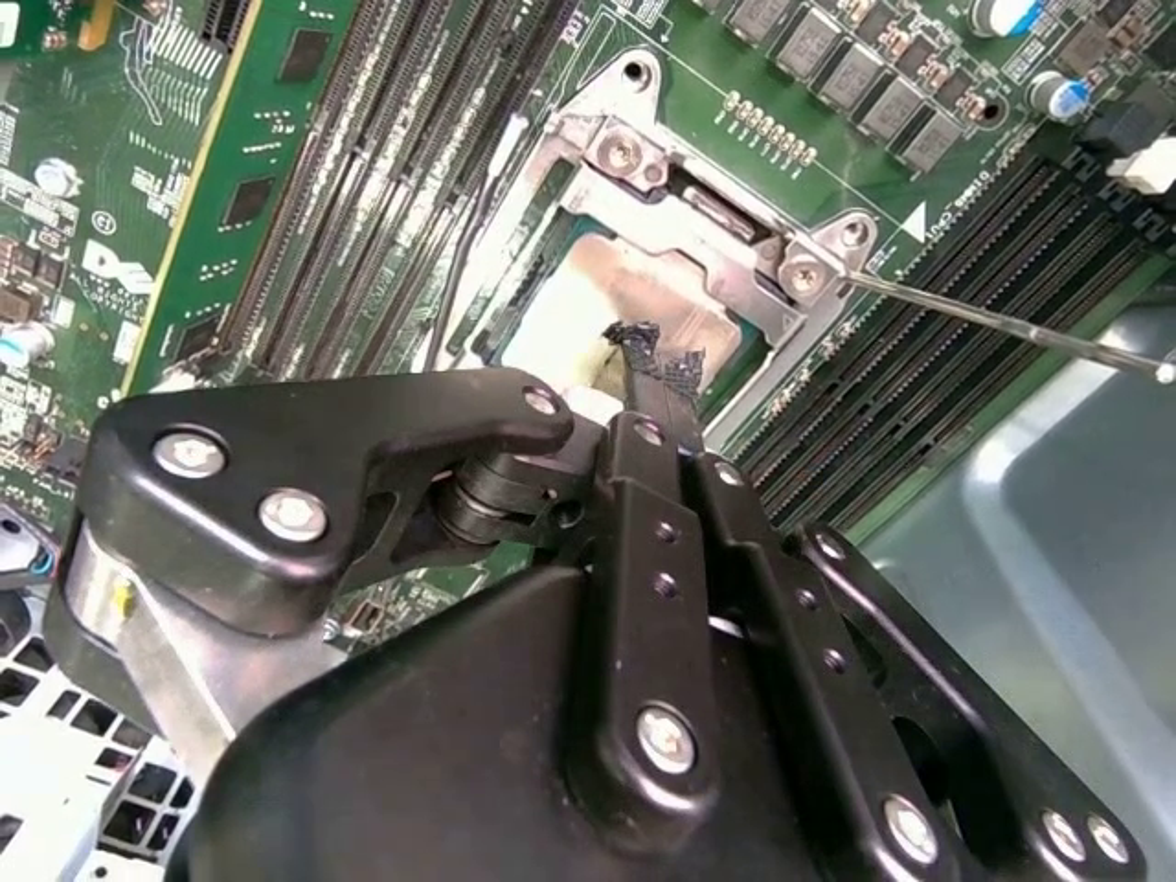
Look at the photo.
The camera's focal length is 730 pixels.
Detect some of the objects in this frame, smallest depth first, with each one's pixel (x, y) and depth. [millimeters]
green motherboard: [221, 192]; 128 mm
silver cylindrical capacitor: [1061, 98]; 130 mm
black memory slot: [430, 50]; 136 mm
black memory slot: [346, 87]; 138 mm
silver cylindrical capacitor: [56, 177]; 152 mm
black memory slot: [989, 282]; 155 mm
black memory slot: [1044, 287]; 156 mm

